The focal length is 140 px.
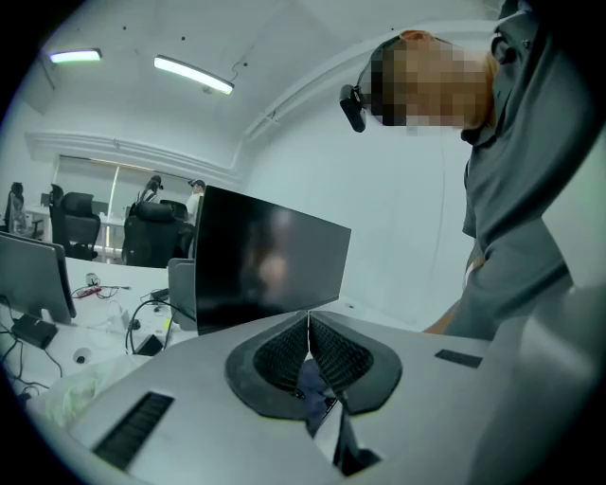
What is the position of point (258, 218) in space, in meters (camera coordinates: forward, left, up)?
(0.346, 0.119, 0.058)

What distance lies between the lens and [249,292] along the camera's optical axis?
36.0 cm

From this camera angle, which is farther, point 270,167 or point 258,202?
point 270,167

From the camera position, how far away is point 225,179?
2569 mm

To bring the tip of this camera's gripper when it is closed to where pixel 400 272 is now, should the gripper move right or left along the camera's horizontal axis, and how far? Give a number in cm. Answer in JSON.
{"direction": "right", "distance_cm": 58.4}

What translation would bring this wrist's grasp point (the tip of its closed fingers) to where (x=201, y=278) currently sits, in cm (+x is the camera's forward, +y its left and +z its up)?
(16.2, 24.0, -2.8)

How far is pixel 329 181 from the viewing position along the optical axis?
126.2 cm

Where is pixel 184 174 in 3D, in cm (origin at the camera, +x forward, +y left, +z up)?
(209.4, 230.9, 127.1)

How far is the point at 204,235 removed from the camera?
26.6cm

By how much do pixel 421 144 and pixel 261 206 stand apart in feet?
3.774

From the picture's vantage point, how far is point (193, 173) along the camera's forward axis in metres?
2.163

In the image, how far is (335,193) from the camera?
3.960 ft

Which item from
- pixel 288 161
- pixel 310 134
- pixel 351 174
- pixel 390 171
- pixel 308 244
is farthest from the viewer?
pixel 288 161

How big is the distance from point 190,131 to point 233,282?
298.7cm

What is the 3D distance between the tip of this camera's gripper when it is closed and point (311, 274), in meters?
0.418

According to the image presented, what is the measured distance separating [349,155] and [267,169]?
1502mm

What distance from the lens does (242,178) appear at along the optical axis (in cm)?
269.5

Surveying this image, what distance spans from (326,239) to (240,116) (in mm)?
3088

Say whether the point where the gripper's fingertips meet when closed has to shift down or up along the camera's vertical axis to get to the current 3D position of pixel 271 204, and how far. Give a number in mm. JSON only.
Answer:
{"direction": "up", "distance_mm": 152}

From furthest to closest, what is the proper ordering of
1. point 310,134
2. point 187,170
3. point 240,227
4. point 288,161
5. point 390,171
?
point 187,170
point 288,161
point 310,134
point 390,171
point 240,227

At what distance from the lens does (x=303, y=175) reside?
1.530 meters

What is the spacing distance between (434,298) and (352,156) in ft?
4.011

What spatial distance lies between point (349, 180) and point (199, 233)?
1155 mm

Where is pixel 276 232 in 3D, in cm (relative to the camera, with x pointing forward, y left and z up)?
(38.9, 8.1, 2.5)

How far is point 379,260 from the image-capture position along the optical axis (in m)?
0.899

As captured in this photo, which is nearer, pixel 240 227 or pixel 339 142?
pixel 240 227

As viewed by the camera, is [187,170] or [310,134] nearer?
[310,134]
